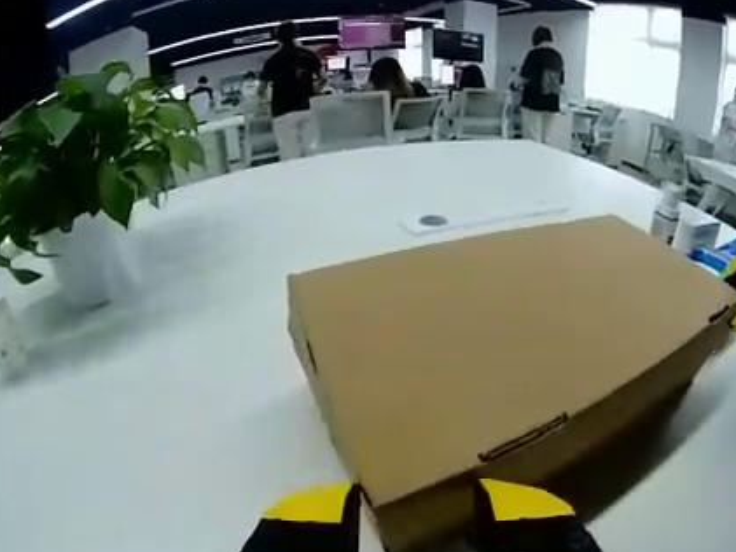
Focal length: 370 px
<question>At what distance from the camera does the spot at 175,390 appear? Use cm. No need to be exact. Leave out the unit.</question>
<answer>27</answer>
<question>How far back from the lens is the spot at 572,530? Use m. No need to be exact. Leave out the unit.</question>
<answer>0.06</answer>
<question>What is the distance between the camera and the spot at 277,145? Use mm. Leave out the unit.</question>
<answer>2801</answer>
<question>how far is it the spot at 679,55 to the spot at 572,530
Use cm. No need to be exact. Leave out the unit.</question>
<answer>567</answer>
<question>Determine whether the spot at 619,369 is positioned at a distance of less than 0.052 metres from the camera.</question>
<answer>No</answer>
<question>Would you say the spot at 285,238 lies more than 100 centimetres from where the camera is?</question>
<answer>No</answer>
